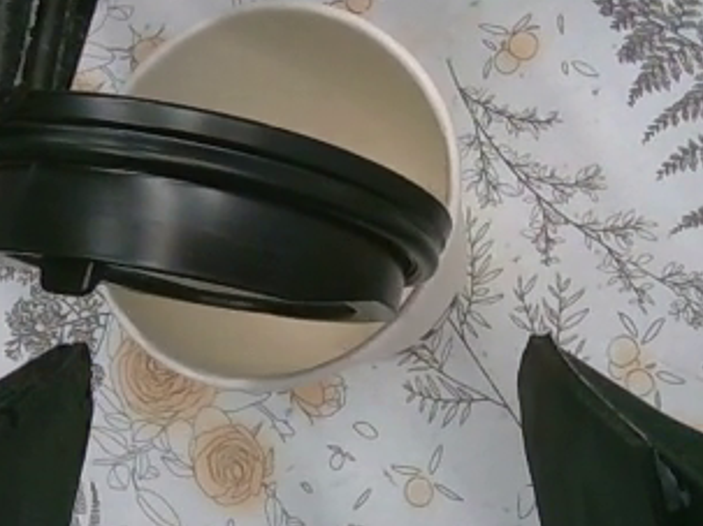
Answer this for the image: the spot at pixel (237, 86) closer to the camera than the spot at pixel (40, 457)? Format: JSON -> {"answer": false}
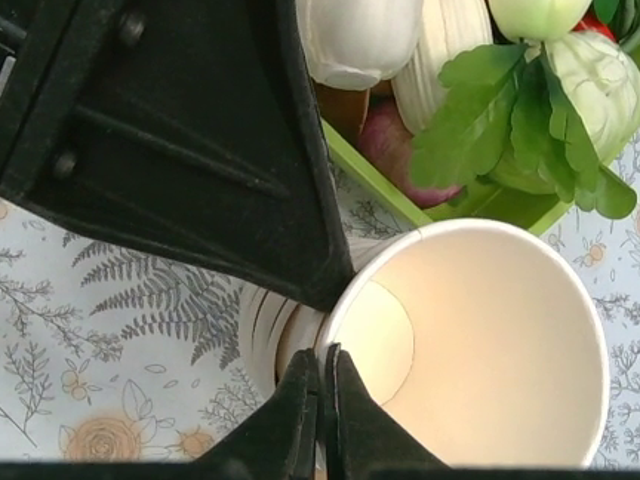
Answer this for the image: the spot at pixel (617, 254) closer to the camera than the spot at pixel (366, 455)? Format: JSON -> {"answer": false}
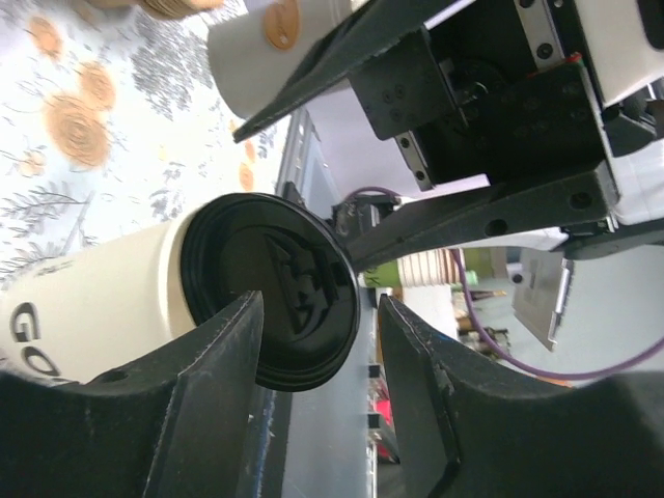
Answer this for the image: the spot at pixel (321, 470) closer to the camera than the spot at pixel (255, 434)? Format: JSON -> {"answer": false}
